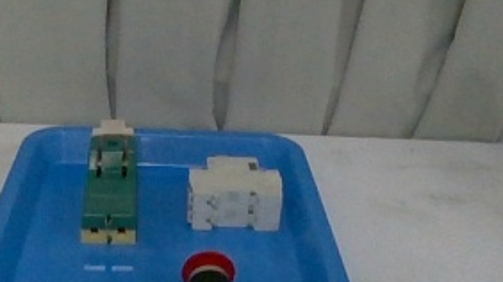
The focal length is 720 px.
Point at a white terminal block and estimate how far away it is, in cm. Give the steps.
Location: (236, 193)
Edges: (190, 192), (281, 194)
Size in pixels = √((281 − 190)² + (194 − 192)²) = 91 px
Physical size ≈ 7.3 cm
Distance from the camera = focal length × physical size ÷ size in pixels = 720 × 7.3 ÷ 91 = 57.8 cm
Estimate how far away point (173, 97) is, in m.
0.73
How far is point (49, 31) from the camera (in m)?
0.69
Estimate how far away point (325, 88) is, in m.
0.72
